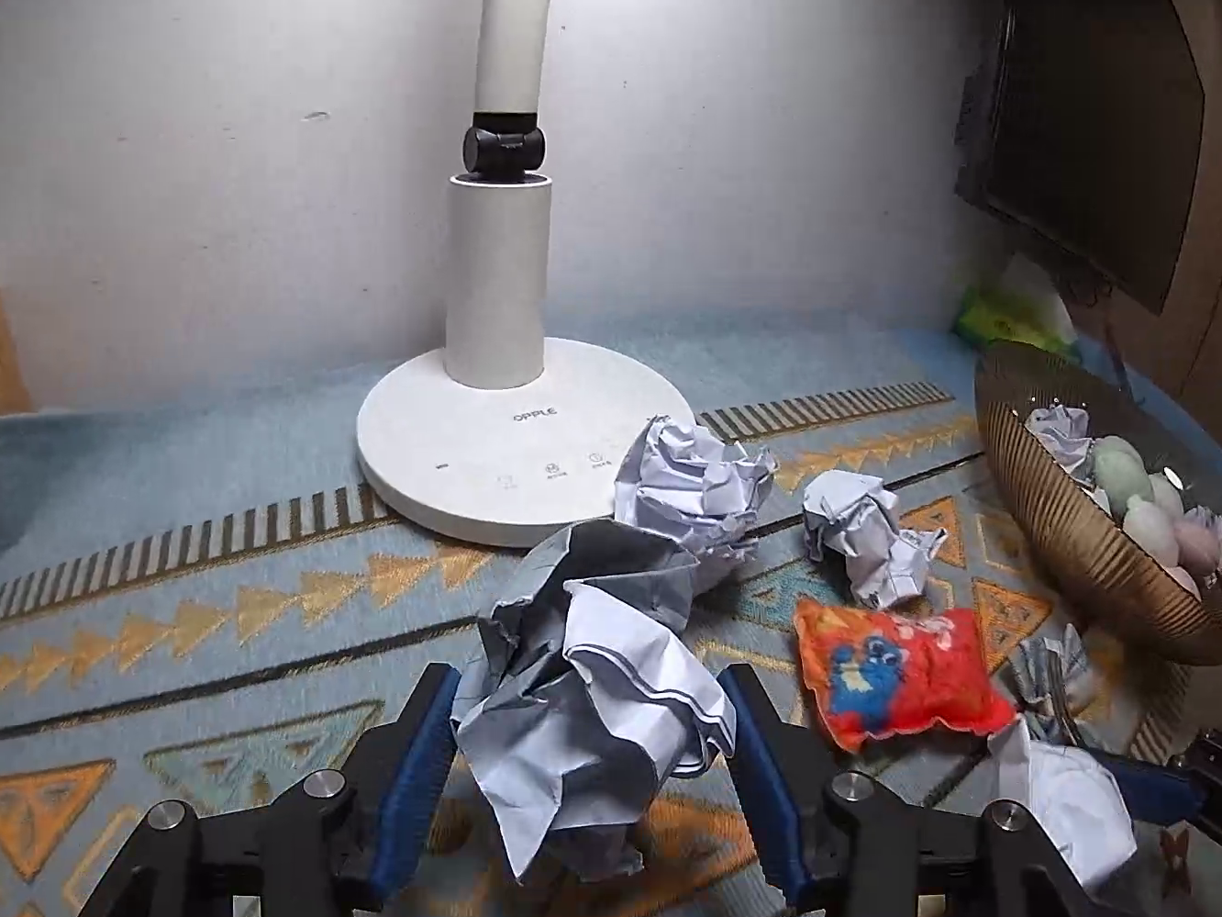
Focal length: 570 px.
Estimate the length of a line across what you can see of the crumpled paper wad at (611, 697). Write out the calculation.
Real span ≈ 4.6 cm
Opposite edges: (453, 729), (712, 677)
Span in pixels = √((712 − 453)² + (729 − 677)²) = 264 px
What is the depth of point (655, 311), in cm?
35.0
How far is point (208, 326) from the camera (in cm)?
23.4
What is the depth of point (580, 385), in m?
0.267
